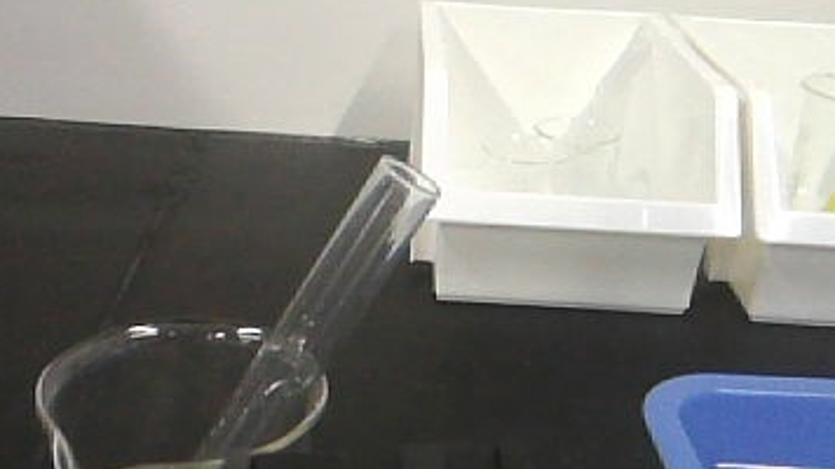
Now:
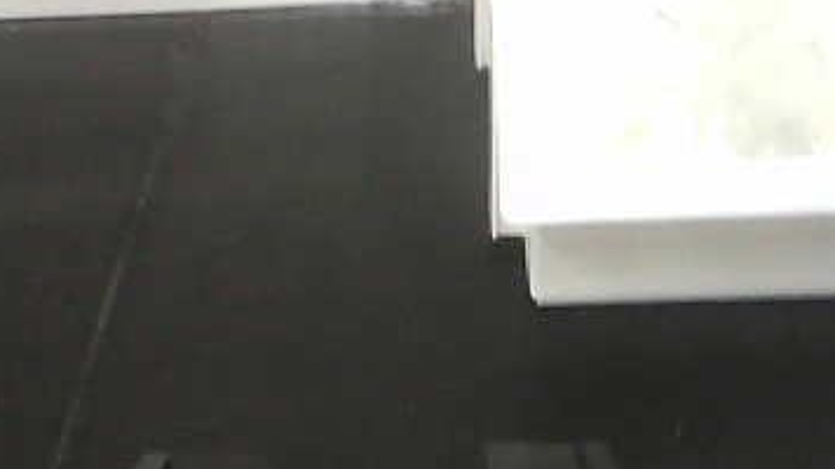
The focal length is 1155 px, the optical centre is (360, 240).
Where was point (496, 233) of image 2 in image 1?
[412, 258]
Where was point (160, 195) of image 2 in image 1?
[169, 225]
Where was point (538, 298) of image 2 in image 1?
[439, 294]
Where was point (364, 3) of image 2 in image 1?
[326, 137]
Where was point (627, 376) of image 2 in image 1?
[496, 338]
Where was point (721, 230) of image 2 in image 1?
[564, 248]
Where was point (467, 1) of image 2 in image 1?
[403, 142]
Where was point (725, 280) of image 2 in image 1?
[567, 290]
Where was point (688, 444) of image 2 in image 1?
[532, 371]
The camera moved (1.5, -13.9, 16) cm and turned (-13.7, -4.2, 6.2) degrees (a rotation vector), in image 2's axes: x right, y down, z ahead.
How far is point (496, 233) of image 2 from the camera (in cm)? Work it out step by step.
Match in image 1: (412, 258)
Lens distortion: small
With the camera's turn undone = (412, 258) rotated by (13.7, 4.2, -6.2) degrees = (486, -34)
Parallax in y = -34 − 233 = -267 px
Pixels from centre = -34 − 240 = -274 px
Depth = (focal length × move down − pixels from centre × move ahead) ÷ parallax = (1155 × (-13.9) − (-274) × 16) ÷ (-267) = (-16054.5 − (-4384)) ÷ (-267) = -11670.5 ÷ (-267) = 43.7 cm
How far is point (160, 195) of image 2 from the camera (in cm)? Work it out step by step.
Match in image 1: (169, 225)
Lens distortion: small
With the camera's turn undone = (169, 225) rotated by (13.7, 4.2, -6.2) degrees = (235, -39)
Parallax in y = -39 − 195 = -234 px
Pixels from centre = -39 − 240 = -279 px
Depth = (focal length × move down − pixels from centre × move ahead) ÷ parallax = (1155 × (-13.9) − (-279) × 16) ÷ (-234) = (-16054.5 − (-4464)) ÷ (-234) = -11590.5 ÷ (-234) = 49.5 cm
